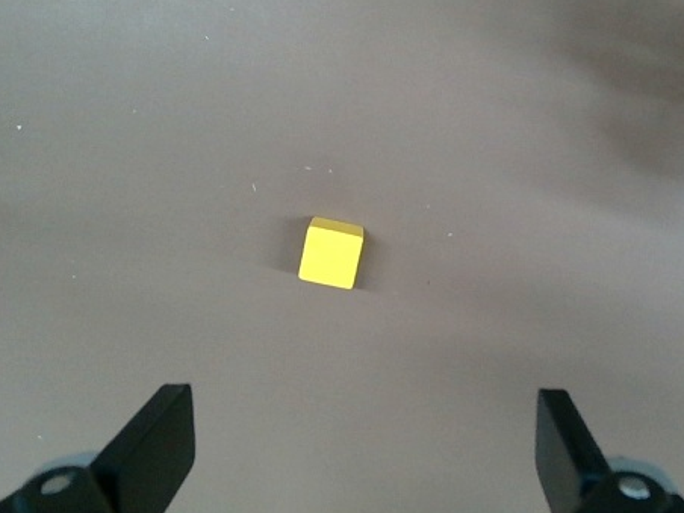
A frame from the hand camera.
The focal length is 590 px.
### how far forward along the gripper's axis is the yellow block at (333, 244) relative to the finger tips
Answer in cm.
I'd say 35.5 centimetres.

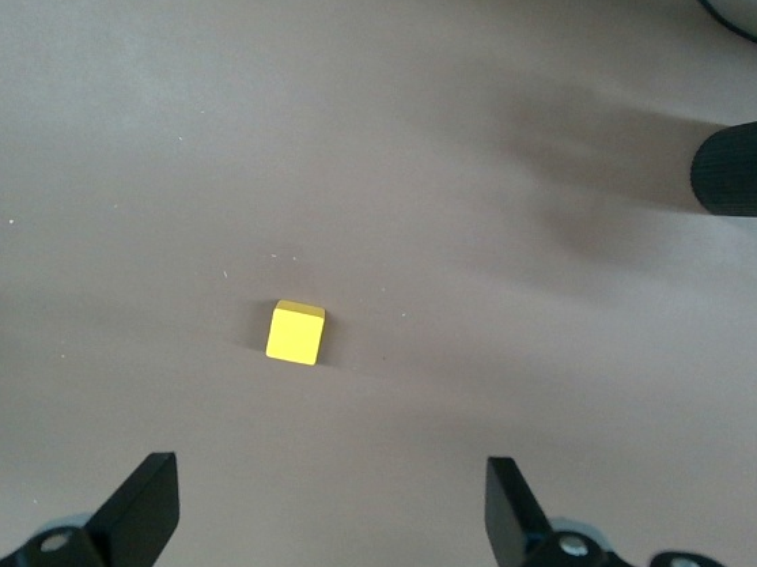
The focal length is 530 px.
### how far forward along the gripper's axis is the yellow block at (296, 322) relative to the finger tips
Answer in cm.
I'd say 35.1 centimetres.

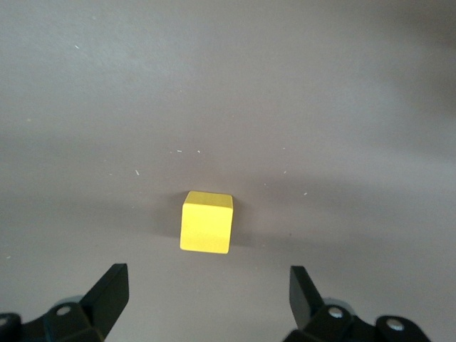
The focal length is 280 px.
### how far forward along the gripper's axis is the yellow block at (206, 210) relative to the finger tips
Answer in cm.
I'd say 11.2 centimetres.

